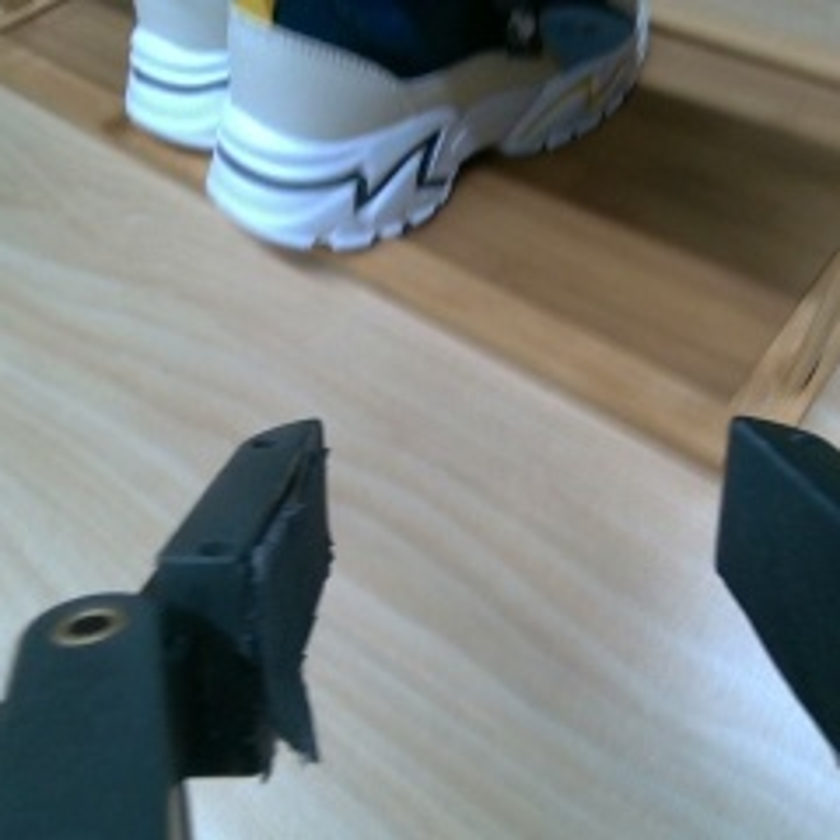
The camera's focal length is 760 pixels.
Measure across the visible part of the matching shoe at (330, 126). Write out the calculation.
Physical size ≈ 18.5 cm
Edges: (145, 126), (589, 126)
Size in the image = 589 − 145 = 444 px
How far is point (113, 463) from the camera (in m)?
0.25
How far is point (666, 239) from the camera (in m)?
0.28
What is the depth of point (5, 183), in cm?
34.2
